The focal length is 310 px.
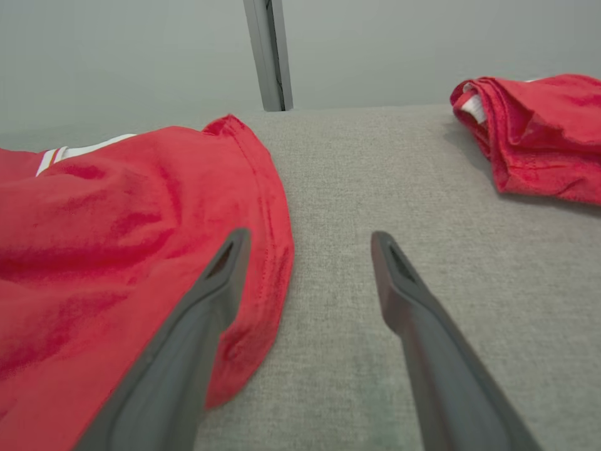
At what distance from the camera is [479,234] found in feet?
0.571

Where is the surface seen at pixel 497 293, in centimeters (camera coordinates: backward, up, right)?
(-14.7, -3.4, 9.8)

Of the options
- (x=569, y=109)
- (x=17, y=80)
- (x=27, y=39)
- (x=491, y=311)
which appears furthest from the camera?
(x=17, y=80)

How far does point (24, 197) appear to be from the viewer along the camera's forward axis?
16.6 cm

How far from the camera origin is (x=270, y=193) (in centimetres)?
19.5

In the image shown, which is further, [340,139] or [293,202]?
[340,139]

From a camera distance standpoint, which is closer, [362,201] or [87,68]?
[362,201]

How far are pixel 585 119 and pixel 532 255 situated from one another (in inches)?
4.24

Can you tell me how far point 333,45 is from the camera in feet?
1.803

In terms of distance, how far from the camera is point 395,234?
17.9 centimetres

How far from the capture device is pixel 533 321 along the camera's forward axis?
135 mm

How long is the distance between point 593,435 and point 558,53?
2.176ft

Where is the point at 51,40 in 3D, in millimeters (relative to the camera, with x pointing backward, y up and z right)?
(-592, 363, -488)

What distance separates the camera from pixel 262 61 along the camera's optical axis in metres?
0.587

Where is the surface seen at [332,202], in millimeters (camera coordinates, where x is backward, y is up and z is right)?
(-206, 16, 21)

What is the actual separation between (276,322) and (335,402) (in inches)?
1.63

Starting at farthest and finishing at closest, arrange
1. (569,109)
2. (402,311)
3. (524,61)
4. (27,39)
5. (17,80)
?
(17,80)
(27,39)
(524,61)
(569,109)
(402,311)

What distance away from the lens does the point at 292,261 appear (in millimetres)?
162

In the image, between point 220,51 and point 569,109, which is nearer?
point 569,109

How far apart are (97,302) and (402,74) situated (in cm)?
60.3

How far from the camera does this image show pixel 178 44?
576mm

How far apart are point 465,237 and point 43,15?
805mm

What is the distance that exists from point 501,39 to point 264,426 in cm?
67.2
